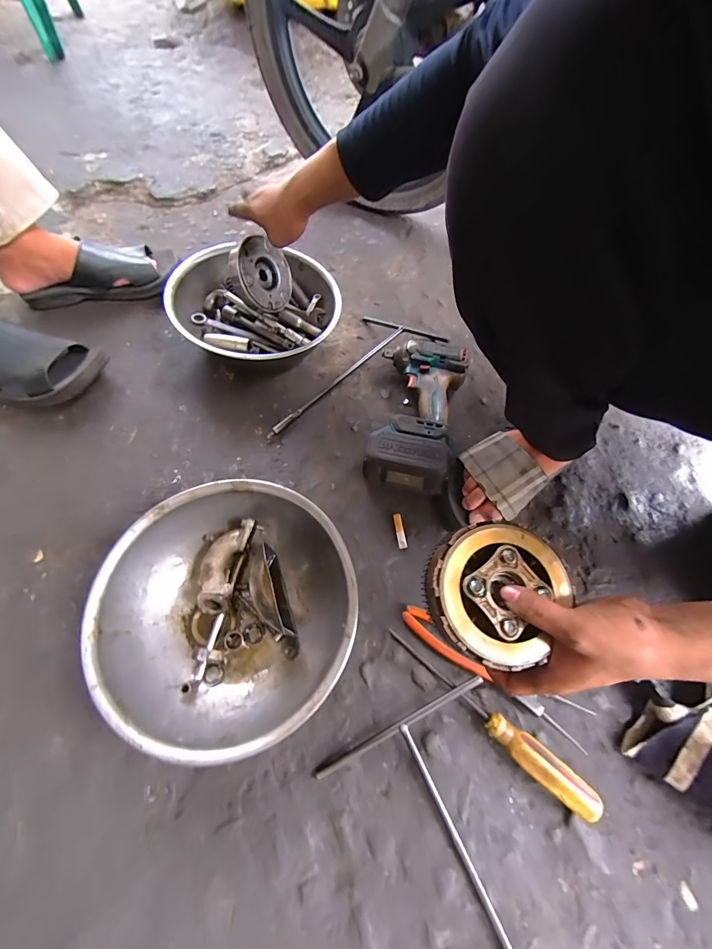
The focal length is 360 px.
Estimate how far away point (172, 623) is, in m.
0.36
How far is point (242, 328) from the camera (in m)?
0.56
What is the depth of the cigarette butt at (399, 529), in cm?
49.9
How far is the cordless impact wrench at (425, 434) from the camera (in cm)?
54.4
